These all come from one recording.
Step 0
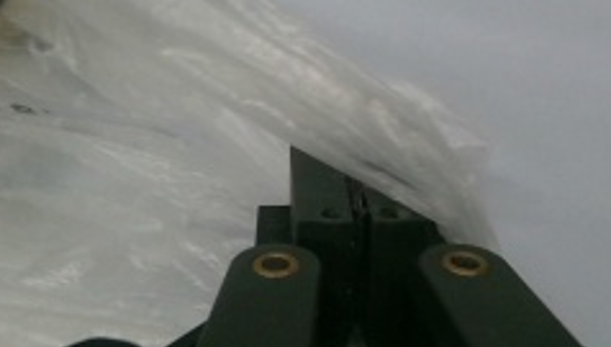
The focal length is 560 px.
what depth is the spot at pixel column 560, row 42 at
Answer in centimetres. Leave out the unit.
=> 14.1
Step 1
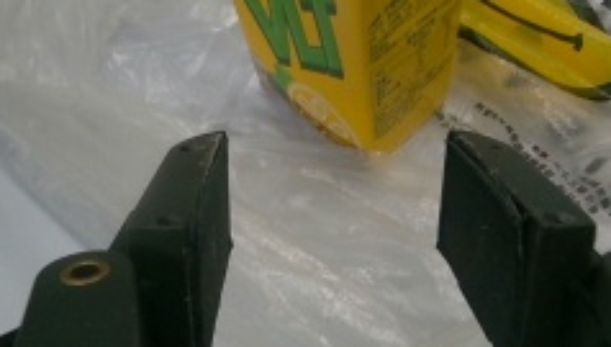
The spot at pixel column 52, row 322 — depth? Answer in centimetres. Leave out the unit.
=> 6.2
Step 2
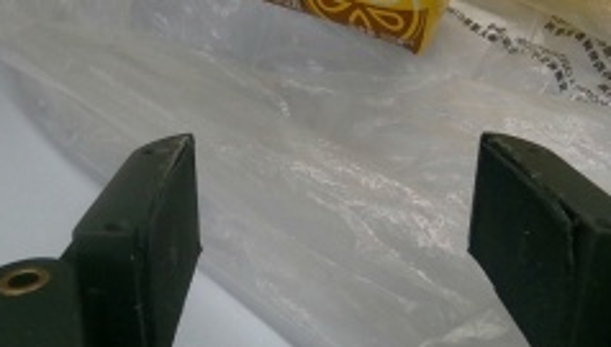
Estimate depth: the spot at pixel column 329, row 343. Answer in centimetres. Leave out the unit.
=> 15.4
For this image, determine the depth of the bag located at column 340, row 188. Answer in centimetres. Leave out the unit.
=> 17.2
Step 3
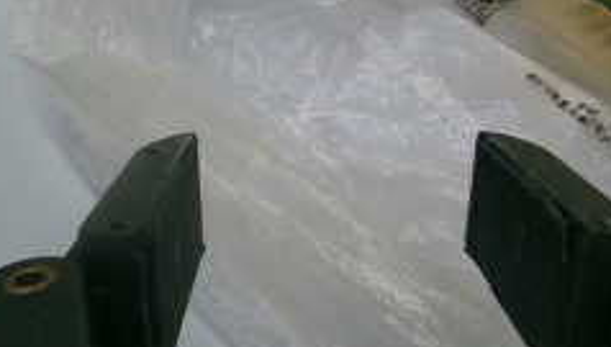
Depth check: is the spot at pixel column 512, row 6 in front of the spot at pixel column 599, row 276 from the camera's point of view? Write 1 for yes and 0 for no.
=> 0
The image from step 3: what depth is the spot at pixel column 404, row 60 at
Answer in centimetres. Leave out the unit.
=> 19.0
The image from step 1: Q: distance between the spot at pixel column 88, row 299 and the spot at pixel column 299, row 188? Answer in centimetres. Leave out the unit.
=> 14.1
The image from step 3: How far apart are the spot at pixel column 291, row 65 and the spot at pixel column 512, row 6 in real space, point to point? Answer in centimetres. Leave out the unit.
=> 7.9
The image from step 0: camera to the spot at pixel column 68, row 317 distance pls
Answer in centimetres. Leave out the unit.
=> 10.7
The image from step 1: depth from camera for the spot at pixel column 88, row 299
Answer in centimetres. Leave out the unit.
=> 6.5
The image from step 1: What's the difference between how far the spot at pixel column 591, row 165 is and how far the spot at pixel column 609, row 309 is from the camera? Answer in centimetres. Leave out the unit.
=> 12.0
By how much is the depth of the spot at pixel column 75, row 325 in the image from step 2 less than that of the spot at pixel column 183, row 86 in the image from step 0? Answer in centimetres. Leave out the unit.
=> 7.0
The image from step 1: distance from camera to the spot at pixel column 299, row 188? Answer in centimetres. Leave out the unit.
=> 20.4
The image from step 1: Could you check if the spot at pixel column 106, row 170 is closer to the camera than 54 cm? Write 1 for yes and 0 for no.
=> 1
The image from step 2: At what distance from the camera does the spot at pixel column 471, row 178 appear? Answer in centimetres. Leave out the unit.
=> 16.5
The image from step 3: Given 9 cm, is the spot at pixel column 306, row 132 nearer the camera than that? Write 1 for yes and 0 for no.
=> 0
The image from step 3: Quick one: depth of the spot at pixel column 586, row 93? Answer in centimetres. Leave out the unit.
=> 17.4
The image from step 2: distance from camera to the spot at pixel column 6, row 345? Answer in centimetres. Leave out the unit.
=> 6.0
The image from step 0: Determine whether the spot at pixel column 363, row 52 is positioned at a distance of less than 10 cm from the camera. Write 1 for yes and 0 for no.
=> 0
